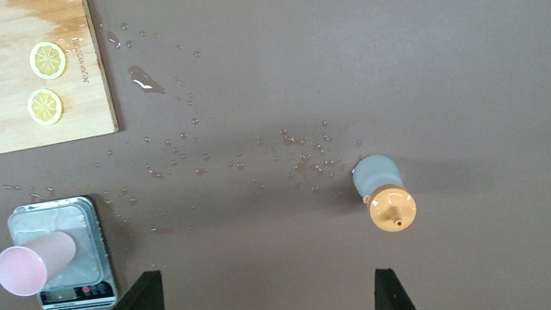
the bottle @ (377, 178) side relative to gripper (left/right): right
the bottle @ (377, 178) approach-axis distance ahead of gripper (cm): 32
